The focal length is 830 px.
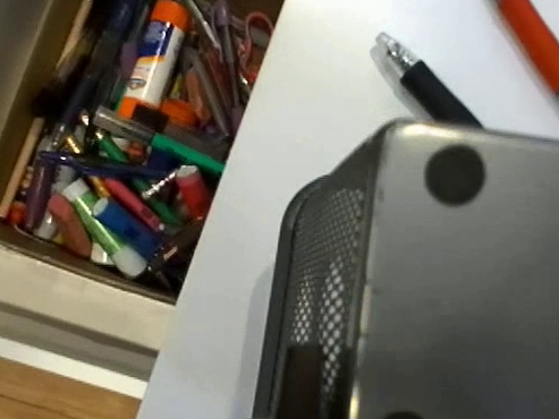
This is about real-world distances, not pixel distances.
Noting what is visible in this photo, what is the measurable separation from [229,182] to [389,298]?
0.553 ft

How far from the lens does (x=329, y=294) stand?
0.15 meters

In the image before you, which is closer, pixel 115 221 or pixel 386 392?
pixel 386 392

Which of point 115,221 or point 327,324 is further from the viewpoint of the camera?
point 115,221

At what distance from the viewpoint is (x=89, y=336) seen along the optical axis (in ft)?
2.25

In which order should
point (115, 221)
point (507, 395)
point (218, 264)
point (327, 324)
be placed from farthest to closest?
1. point (115, 221)
2. point (218, 264)
3. point (327, 324)
4. point (507, 395)

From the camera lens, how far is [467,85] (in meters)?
0.30

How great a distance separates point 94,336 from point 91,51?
0.23 metres

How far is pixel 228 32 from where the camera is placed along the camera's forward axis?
0.66m

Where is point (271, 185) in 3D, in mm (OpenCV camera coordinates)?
(-2, -8, 295)

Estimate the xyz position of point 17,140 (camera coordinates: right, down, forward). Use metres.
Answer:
(-0.193, -0.049, 0.646)

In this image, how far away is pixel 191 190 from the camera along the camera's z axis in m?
0.64

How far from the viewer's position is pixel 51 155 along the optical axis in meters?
0.64

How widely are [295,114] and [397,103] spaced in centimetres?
3.7

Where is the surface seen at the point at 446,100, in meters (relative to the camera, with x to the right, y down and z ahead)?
(0.059, -0.038, 0.294)

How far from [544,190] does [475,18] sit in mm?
187

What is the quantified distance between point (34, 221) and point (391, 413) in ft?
1.82

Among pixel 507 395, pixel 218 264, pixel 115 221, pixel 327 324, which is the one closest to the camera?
pixel 507 395

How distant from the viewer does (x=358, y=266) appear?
0.14 m

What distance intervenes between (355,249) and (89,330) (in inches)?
22.73

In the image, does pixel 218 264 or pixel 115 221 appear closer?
pixel 218 264

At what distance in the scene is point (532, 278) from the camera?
0.435ft

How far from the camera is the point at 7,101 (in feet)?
2.09
